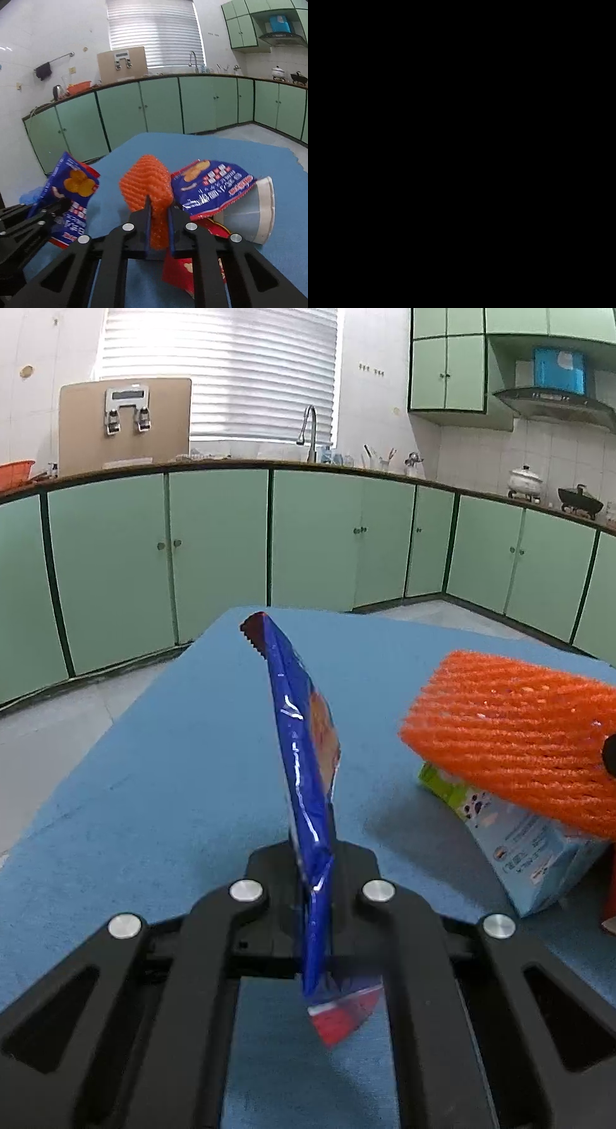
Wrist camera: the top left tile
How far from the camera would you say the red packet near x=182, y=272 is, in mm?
The camera is 89 mm from the red packet near x=182, y=272.
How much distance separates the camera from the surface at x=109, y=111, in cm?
137.3 cm.
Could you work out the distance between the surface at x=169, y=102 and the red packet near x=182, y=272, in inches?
That's roughly 61.5 in.
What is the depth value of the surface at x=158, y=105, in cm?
148.7 cm or so.
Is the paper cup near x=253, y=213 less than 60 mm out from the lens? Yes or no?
No
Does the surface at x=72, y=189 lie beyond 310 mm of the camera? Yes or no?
No
